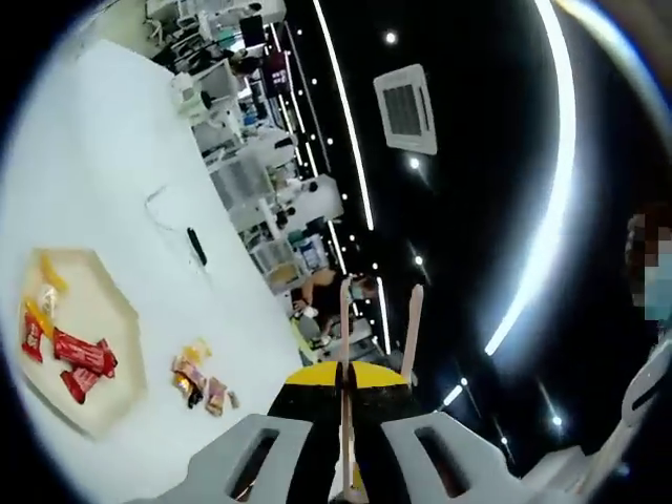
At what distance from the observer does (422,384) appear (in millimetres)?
4910

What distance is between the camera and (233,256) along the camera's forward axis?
868 millimetres

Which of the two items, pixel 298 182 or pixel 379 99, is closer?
pixel 379 99

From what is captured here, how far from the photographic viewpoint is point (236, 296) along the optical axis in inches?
28.75

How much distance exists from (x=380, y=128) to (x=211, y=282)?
330.4 centimetres

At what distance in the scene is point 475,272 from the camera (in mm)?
2471

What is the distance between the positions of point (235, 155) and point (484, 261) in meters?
2.791

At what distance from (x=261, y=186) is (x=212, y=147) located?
1018 mm

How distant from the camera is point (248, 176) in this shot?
1681mm

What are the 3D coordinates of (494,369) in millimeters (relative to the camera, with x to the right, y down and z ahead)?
(2436, 1762, 2552)

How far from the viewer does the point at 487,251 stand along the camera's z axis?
84.01 inches

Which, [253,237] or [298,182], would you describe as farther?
[298,182]

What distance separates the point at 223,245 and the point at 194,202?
8.75 inches

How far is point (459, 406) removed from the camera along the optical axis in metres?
3.450

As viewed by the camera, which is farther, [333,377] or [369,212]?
[369,212]

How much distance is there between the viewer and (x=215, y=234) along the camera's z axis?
73.8 cm

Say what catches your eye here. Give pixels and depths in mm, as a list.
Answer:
- vent (404, 105): 1855 mm

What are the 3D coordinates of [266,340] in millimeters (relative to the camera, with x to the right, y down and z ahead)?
(-301, 342, 835)
